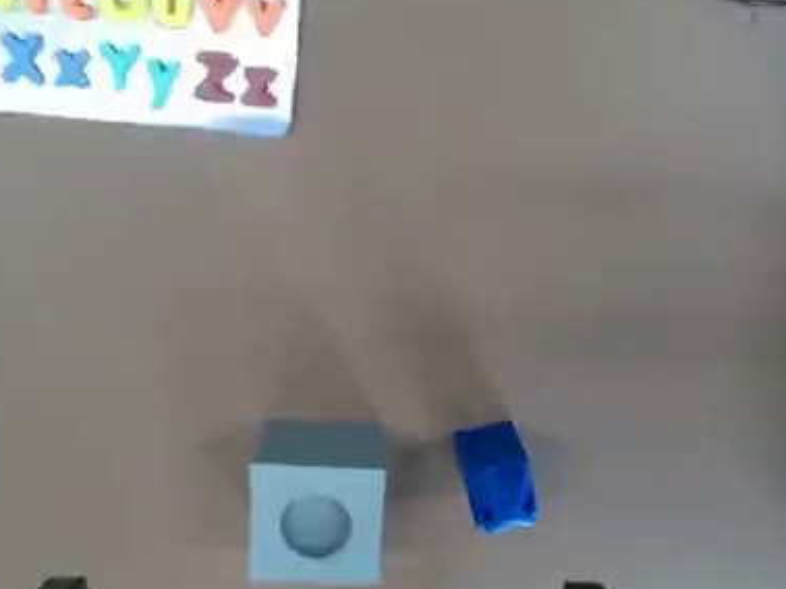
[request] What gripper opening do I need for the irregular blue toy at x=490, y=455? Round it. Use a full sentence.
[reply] The physical width of the irregular blue toy at x=490, y=455 comes out to 5 centimetres.
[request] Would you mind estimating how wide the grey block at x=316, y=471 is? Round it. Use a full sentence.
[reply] The grey block at x=316, y=471 measures 9 centimetres across.
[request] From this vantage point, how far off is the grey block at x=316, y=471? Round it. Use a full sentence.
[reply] From the viewpoint of this photo, the grey block at x=316, y=471 is 54 centimetres away.
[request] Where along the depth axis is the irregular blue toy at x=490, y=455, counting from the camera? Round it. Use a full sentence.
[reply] In camera coordinates, the irregular blue toy at x=490, y=455 has a depth of 57 centimetres.
